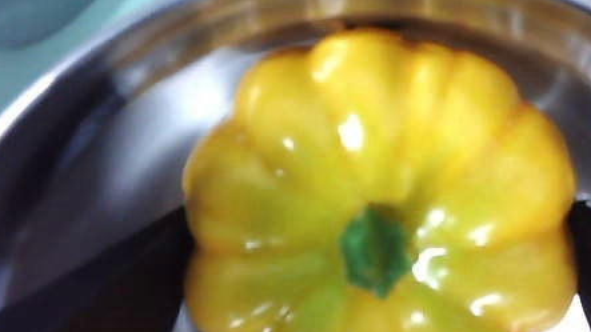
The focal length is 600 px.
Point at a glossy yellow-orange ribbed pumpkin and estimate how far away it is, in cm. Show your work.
Pixel: (382, 276)
Opposite edges: (188, 216), (564, 216)
Span in pixels = 564 - 188 = 376 px
Actual span: about 6.2 cm
Depth = focal length * actual span / span in pixels = 600 * 6.2 / 376 = 9.9 cm
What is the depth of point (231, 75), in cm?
11.4
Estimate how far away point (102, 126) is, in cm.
10.6
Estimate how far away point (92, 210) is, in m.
0.119
